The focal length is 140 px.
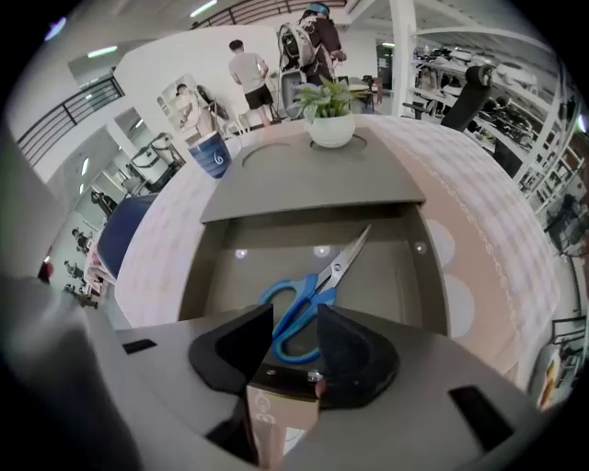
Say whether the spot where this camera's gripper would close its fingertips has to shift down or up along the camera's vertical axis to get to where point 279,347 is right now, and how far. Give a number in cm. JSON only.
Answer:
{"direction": "down", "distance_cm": 3.8}

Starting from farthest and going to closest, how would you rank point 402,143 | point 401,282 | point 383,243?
point 402,143
point 383,243
point 401,282

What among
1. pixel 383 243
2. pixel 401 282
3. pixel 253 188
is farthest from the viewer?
pixel 253 188

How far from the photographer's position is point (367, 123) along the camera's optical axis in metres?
0.307

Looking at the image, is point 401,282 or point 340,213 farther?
point 340,213

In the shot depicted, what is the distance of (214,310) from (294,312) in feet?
0.300

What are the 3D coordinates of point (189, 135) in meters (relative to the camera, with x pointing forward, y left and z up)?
(2.158, 2.307, 2.218)

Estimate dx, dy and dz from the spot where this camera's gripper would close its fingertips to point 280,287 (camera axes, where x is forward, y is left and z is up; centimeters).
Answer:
(2.1, 0.8, 0.6)

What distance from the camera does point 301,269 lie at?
0.444 feet

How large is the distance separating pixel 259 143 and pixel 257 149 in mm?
22

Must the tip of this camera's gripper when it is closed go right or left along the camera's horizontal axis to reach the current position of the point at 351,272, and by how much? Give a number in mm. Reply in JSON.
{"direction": "right", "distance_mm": 59}

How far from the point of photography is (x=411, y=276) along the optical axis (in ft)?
0.352

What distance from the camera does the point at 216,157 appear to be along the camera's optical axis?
242 mm

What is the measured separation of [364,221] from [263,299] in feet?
0.442

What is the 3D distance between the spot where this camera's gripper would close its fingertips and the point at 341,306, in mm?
47

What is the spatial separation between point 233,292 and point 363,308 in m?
0.130

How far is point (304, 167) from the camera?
0.151 meters

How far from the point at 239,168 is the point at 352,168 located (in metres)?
0.156

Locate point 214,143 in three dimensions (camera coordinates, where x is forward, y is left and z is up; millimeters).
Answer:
(222, 161, 189)

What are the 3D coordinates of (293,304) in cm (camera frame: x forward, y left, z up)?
(11.5, 0.3, -5.7)

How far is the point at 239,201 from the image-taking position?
0.475ft

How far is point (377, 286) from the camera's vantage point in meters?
0.112

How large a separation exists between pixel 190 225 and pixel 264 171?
181 millimetres

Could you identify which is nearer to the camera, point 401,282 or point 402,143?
point 401,282

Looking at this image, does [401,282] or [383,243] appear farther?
[383,243]

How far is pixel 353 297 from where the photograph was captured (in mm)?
112

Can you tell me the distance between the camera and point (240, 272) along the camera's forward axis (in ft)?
0.486
